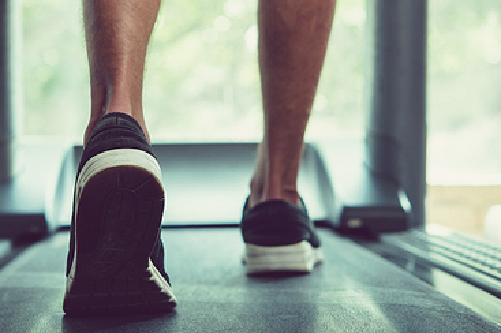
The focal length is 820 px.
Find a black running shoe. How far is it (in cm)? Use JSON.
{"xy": [118, 225], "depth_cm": 84.7}
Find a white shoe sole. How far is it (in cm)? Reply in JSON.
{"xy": [118, 161], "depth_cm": 82.7}
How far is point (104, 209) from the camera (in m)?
0.84
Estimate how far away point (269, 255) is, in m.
1.14
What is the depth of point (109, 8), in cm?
95.1
